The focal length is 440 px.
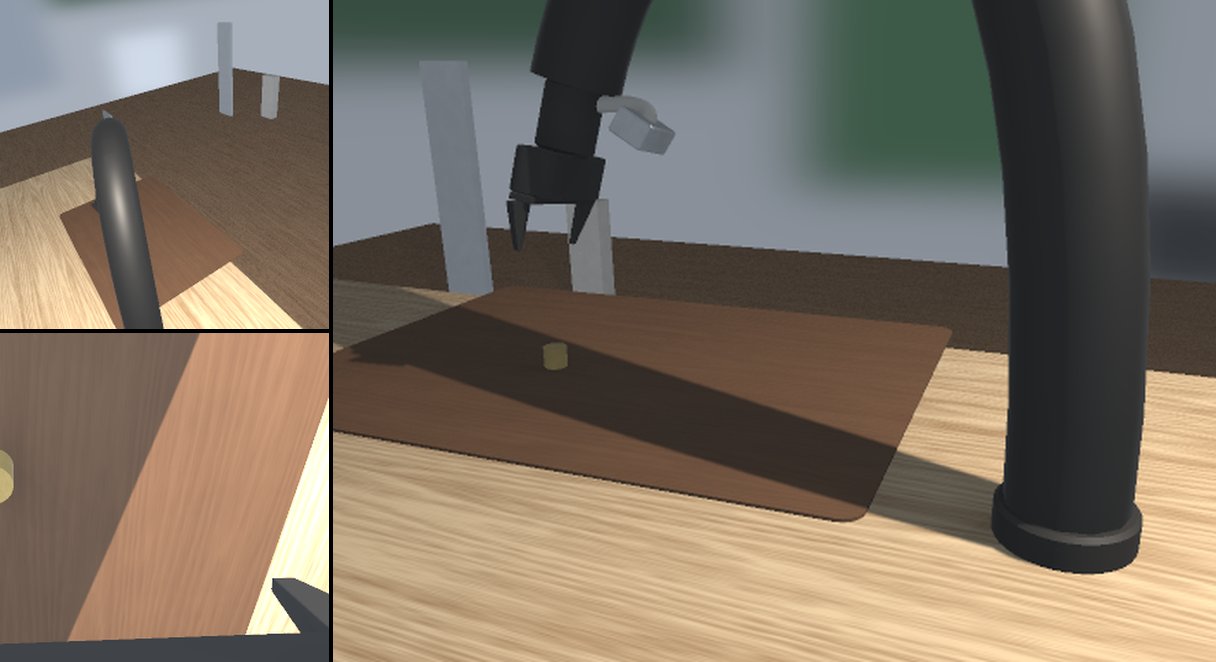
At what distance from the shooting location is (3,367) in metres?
0.204

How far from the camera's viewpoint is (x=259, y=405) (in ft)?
0.841

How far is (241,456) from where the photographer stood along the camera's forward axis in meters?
0.271

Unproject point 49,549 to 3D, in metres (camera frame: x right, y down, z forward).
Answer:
(-0.071, 0.032, 0.267)

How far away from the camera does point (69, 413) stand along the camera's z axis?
0.226 m

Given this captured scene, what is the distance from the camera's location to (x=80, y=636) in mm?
314

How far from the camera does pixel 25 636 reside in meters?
0.299

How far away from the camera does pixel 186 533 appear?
0.291 m

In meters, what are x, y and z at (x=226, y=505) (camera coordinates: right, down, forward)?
(0.039, 0.006, 0.288)

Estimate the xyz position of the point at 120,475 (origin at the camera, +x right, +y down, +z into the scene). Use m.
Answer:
(-0.026, -0.013, 0.254)

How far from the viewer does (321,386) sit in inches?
10.30

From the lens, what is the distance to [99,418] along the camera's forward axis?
232mm
